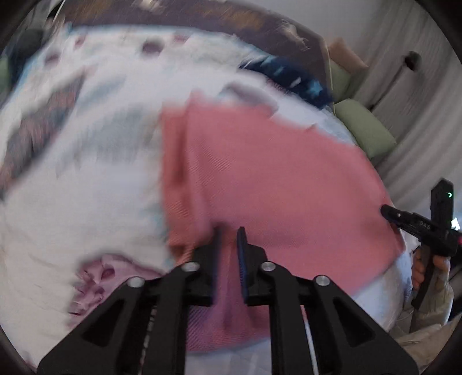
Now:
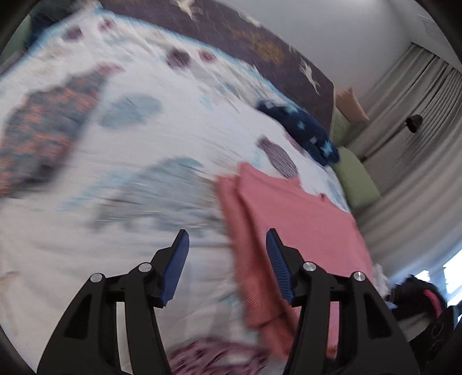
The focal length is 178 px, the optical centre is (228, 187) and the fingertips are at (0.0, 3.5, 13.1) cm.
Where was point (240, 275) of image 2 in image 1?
[164, 191]
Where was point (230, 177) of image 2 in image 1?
[175, 115]
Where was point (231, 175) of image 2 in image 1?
[176, 114]
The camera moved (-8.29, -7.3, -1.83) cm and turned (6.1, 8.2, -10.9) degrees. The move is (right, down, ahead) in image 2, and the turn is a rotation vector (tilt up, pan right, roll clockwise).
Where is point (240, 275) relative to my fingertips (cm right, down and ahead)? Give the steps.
Same point in image 1: (164, 191)
Lens distortion: small
Without the rotation = (164, 191) rotated by (-6.1, -8.2, 10.9) degrees = (132, 195)
Shift in x = 132 - 240 = -108 px
Pixels from centre = 132 - 228 = -96 px
Depth = (focal length × move right - pixels from centre × move ahead) / shift = (178 × (-8.29) - (-96) × (-1.83)) / (-108) = (-1475.62 - 175.68) / (-108) = -1651.3 / (-108) = 15.3 cm
Right of the camera ≈ 1.2 cm
Down from the camera ≈ 8.3 cm
Offset = (right, down, depth) - fingertips = (1.2, 8.3, 15.3) - (0.0, 3.5, 13.1) = (1.2, 4.8, 2.2) cm
Between the fingers? no
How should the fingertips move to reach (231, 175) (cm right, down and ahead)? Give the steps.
Same point in image 1: (176, 114)
Lens distortion: small
Without the rotation = (176, 114) rotated by (-6.1, -8.2, 10.9) degrees = (163, 122)
Shift in x = 163 - 231 = -68 px
Pixels from centre = 163 - 228 = -65 px
Depth = (focal length × move right - pixels from centre × move ahead) / shift = (178 × (-8.29) - (-65) × (-1.83)) / (-68) = (-1475.62 - 118.95) / (-68) = -1594.57 / (-68) = 23.4 cm
Right of the camera = (x - centre x) × depth / focal length = (231 - 228) × 23.4 / 178 = 0.4 cm
Down from the camera = (y - centre y) × depth / focal length = (175 - 187) × 23.4 / 178 = -1.6 cm
Offset = (right, down, depth) - fingertips = (0.4, -1.6, 23.4) - (0.0, 3.5, 13.1) = (0.4, -5.1, 10.3) cm
Between the fingers? no
